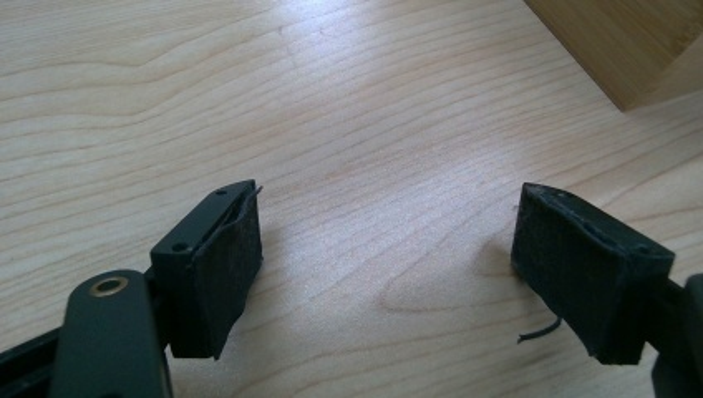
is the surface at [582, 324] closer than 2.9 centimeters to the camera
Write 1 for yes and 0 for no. 0
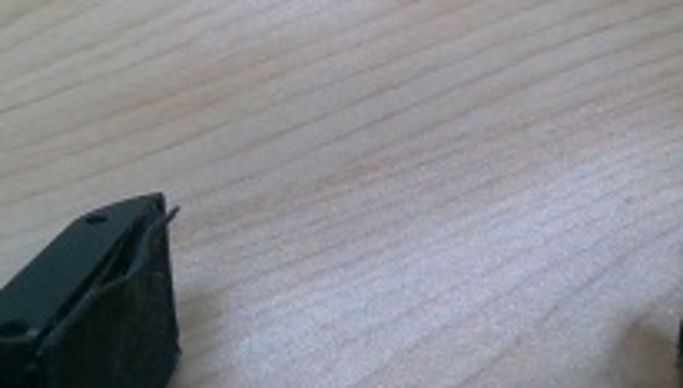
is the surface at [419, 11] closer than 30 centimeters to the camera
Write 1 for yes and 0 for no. 1
